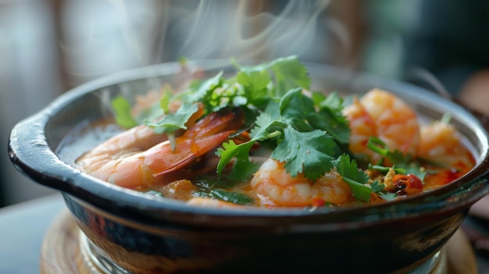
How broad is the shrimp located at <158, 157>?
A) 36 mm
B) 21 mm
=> B
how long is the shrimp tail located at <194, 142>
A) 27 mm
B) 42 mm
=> B
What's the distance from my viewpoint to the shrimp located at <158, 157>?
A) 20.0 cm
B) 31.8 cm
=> B
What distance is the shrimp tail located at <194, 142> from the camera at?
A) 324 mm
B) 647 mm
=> A
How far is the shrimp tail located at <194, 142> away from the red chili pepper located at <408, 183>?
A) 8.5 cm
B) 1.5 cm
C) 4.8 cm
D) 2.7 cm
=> A
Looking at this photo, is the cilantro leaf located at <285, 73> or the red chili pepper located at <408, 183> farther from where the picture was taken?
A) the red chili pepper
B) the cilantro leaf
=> B
